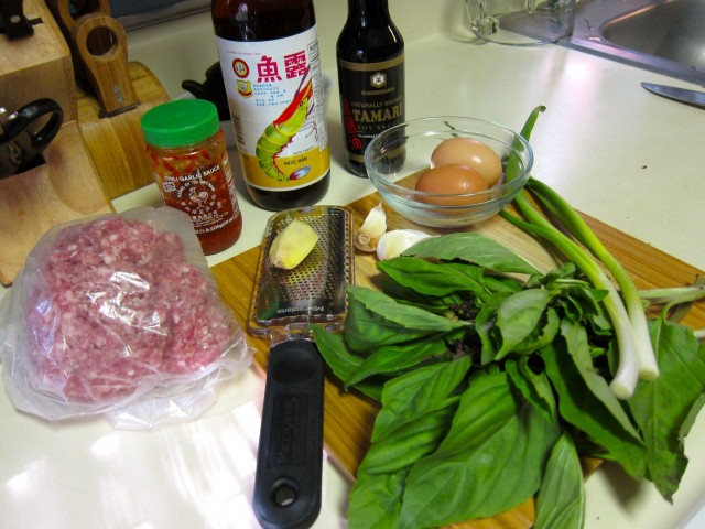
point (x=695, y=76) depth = 92.7 centimetres
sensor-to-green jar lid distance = 63.5 centimetres
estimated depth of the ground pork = 58.6 centimetres
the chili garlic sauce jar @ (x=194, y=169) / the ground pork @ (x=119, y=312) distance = 13.3 centimetres
